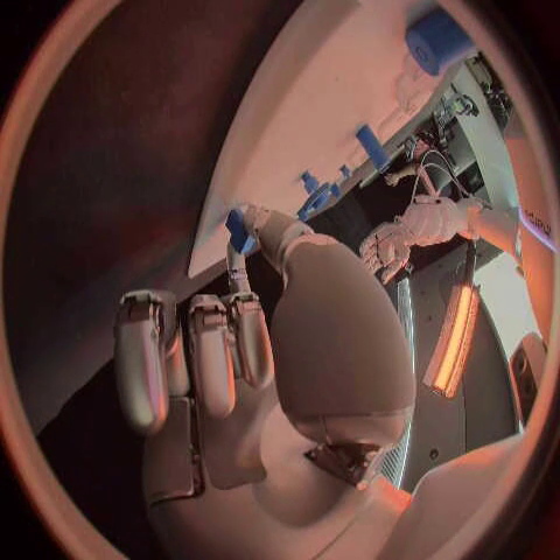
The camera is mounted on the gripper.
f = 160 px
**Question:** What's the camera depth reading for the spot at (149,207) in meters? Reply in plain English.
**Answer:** 0.066 meters, roughly.

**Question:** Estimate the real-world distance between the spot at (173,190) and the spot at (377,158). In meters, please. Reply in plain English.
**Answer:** They're about 0.165 meters apart.

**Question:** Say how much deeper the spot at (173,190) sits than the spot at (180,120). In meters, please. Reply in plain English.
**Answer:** The gap is 0.027 meters.

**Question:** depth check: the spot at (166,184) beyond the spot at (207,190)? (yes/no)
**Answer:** No.

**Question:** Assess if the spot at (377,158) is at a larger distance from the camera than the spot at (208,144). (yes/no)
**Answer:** Yes.

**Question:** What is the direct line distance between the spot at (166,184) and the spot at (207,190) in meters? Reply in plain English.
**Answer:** About 0.030 meters.

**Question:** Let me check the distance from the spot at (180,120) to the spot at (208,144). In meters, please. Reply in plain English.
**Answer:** Around 0.020 meters, point to point.

